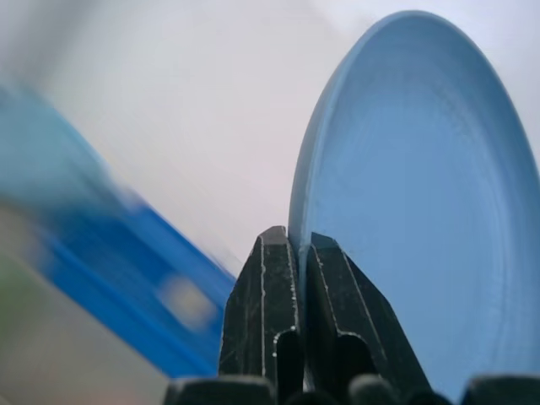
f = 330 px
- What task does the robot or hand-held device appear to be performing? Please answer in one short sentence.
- It appears to be holding and moving a plate.
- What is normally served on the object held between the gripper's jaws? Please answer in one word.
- Food
- how far away is the blue plate @ (422, 194) from point (277, 238)
A rough figure will do. Write numbers in words.
- Four inches
- Of the blue plate @ (422, 194) and point (112, 29), which lies nearer to the camera?
- The blue plate @ (422, 194)
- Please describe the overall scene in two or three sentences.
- A dark gripper holds a light blue plate by its edge, with the plate tilted upright on the right side of the view. On the left, a bright blue object and a lighter blue object appear blurred. The background is mostly a pale, whitish surface.
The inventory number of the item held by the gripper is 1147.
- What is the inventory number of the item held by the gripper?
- It is 1147.
